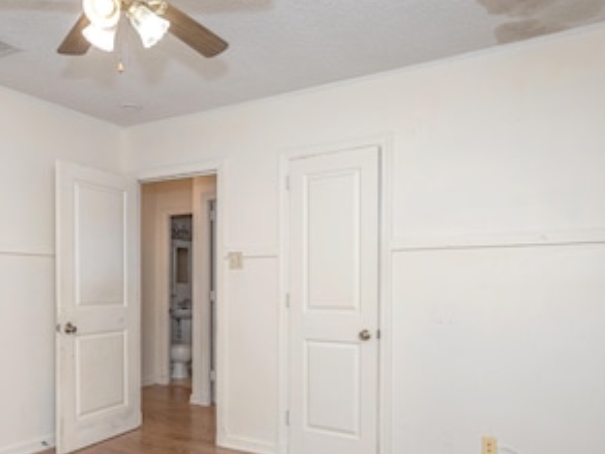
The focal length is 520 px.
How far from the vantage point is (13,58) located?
3131mm

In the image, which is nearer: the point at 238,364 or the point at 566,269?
the point at 566,269

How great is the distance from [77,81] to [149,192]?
2.89 m

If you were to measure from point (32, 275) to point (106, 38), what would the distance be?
2318mm

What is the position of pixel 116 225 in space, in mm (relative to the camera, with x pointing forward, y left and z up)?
(4122, 1542, -12)

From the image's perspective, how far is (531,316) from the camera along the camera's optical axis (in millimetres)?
3015

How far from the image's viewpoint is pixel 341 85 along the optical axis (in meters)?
3.69

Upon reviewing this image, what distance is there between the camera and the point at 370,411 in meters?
3.30

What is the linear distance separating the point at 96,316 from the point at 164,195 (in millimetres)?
2646

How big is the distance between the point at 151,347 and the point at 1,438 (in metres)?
3.00

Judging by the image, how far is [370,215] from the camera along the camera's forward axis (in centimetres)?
349

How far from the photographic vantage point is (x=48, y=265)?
3.72 meters

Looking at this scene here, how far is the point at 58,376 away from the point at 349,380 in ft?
6.75

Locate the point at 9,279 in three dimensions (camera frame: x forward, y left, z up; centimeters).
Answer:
(342, 209, -38)

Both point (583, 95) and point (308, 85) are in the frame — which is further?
point (308, 85)

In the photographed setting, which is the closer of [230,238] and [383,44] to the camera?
[383,44]

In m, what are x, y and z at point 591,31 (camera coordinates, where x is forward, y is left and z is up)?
(3.10, -1.47, 0.97)

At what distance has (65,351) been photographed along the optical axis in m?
3.48

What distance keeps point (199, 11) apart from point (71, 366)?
2.51m

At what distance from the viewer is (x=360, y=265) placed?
3.48 m

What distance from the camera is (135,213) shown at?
433 cm
